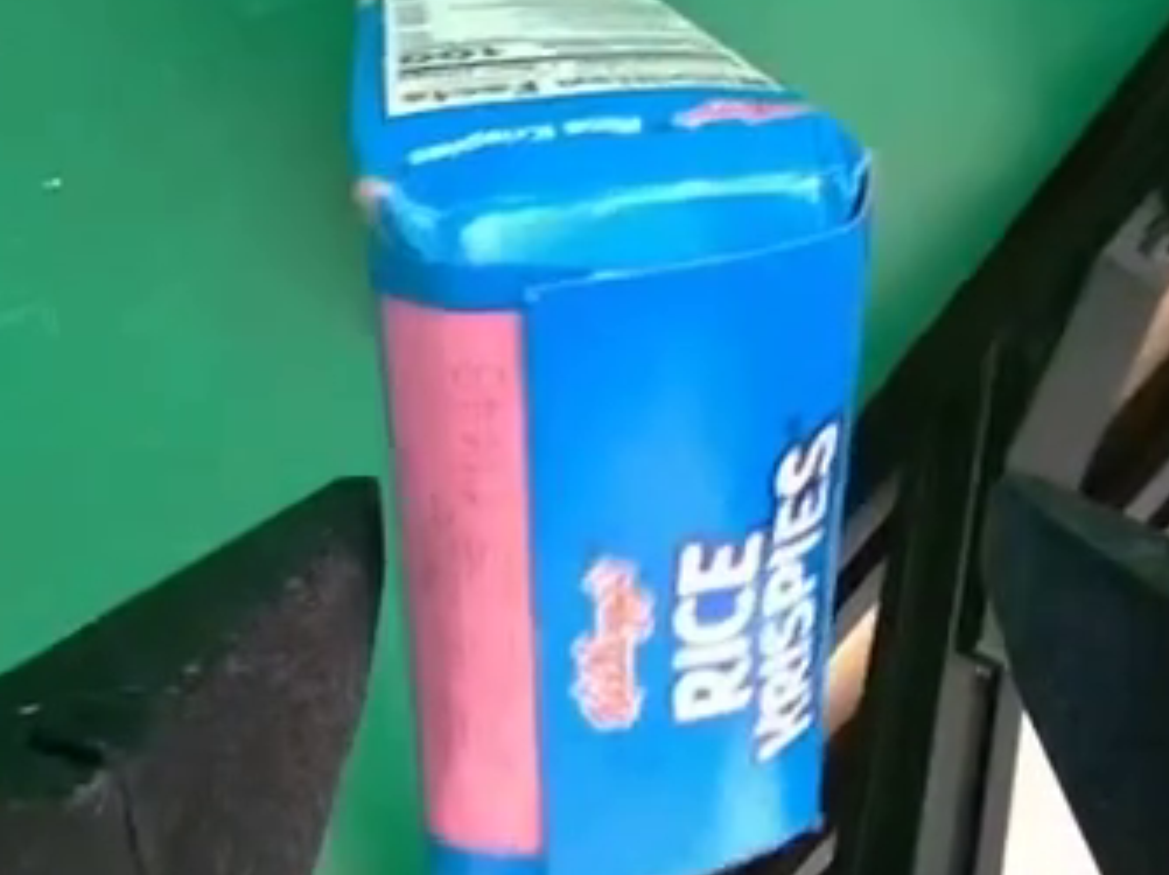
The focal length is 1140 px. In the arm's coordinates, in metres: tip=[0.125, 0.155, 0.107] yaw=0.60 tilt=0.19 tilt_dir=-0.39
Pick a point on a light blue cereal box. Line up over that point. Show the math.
Light blue cereal box: at (614, 453)
Where the gripper would land: (711, 538)
Gap right in the picture ≈ -0.010 m
Gap up in the picture ≈ 0.014 m
Picture right, in the arm's axes = (cos(yaw), sin(yaw)) = (cos(0.60), sin(0.60)) = (0.825, 0.565)
Picture up, in the arm's axes = (-sin(yaw), cos(yaw)) = (-0.565, 0.825)
Move = gap right · picture right + gap up · picture up = -0.010 · (0.825, 0.565) + 0.014 · (-0.565, 0.825) = (-0.016, 0.006) m
Goal = tip + move = (0.125, 0.155) + (-0.016, 0.006) = (0.109, 0.161) m
Length of the move = √((-0.016)² + 0.006²) = 0.017 m
Lined up to begin with (within 0.02 m)? 0.017 < 0.02, so yes
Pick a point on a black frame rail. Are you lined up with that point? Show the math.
Black frame rail: at (1139, 246)
Where the gripper would land: (711, 538)
Gap right in the picture ≈ 0.102 m
Gap up in the picture ≈ -0.020 m (measured in the arm's xy plane; from this camera angle, the point appears above the landing spot)
Picture right, in the arm's axes = (cos(yaw), sin(yaw)) = (cos(0.60), sin(0.60)) = (0.825, 0.565)
Picture up, in the arm's axes = (-sin(yaw), cos(yaw)) = (-0.565, 0.825)
Move = gap right · picture right + gap up · picture up = 0.102 · (0.825, 0.565) + (-0.020) · (-0.565, 0.825) = (0.095, 0.041) m
Goal = tip + move = (0.125, 0.155) + (0.095, 0.041) = (0.220, 0.196) m
Length of the move = √(0.095² + 0.041²) = 0.103 m
Lined up (within 0.02 m)? 0.103 ≥ 0.02, so no
